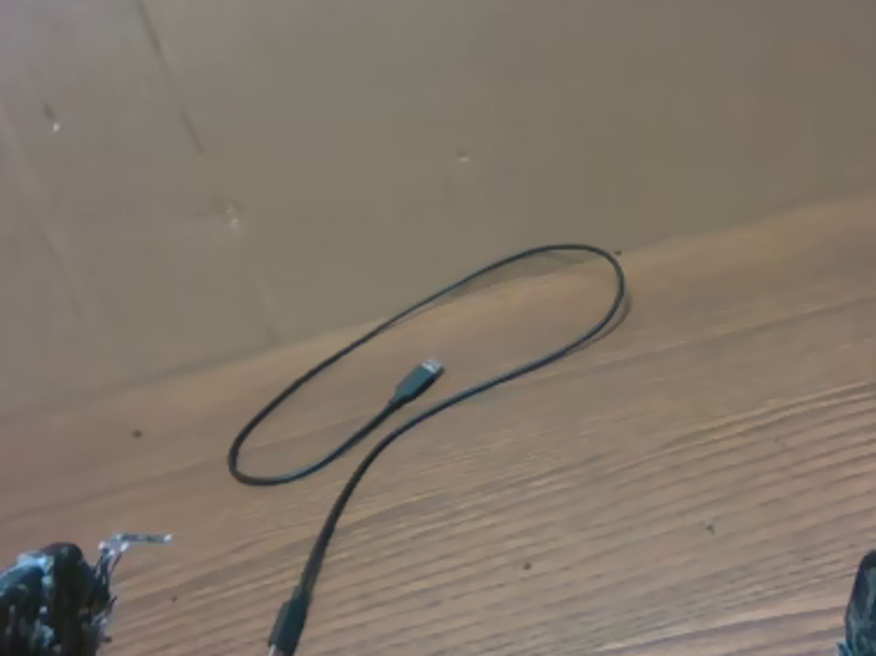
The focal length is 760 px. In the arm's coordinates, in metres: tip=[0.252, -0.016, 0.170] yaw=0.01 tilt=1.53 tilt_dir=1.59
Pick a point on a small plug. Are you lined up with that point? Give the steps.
Small plug: at (295, 608)
Spot straight below the gripper: below the picture
Error right in the picture ~ -0.142 m
Error up in the picture ~ 0.185 m
Picture right, in the arm's axes = (cos(yaw), sin(yaw)) = (cos(0.01), sin(0.01)) = (1.000, 0.010)
Picture up, in the arm's axes = (-sin(yaw), cos(yaw)) = (-0.010, 1.000)
Move = error right * picture right + error up * picture up = -0.142 * (1.000, 0.010) + 0.185 * (-0.010, 1.000) = (-0.144, 0.184) m
New position = tip + move = (0.252, -0.016) + (-0.144, 0.184) = (0.108, 0.168) m
Length of the move = sqrt((-0.144)**2 + 0.184**2) = 0.234 m
Lined up (within 0.02 m)? 0.234 >= 0.02, so no
